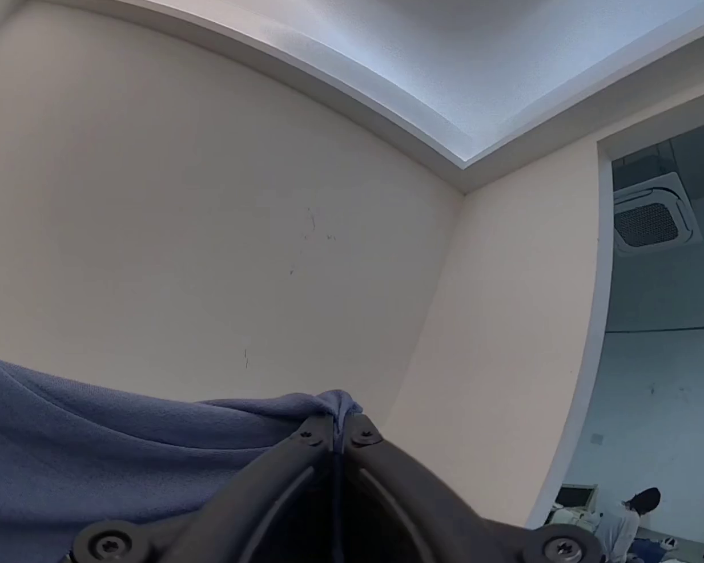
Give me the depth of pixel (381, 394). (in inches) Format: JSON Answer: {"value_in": 54.6}
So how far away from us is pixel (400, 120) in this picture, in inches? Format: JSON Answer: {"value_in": 56.0}
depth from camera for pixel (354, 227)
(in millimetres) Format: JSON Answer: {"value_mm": 1434}
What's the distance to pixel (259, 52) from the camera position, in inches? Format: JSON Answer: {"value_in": 48.0}
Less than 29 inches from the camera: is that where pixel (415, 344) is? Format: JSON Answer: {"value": false}
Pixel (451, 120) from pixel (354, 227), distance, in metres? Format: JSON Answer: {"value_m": 0.851}
